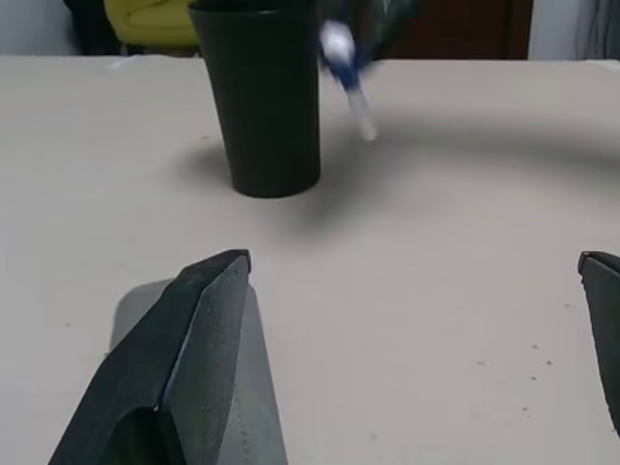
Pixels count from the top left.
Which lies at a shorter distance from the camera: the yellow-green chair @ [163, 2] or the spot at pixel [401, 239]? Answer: spot at pixel [401, 239]
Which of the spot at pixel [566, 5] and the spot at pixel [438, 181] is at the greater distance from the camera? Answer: spot at pixel [566, 5]
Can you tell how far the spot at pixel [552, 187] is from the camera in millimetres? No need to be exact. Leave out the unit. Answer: 392
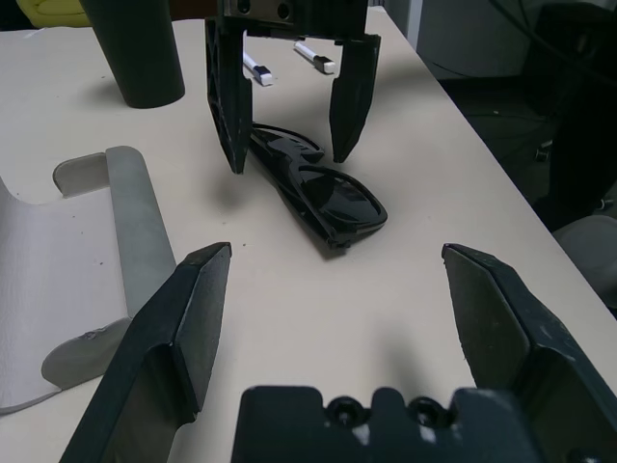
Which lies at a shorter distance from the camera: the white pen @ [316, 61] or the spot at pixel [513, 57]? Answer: white pen @ [316, 61]
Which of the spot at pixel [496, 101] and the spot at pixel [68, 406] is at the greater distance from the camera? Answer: spot at pixel [496, 101]
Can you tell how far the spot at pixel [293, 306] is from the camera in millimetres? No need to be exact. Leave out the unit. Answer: 185
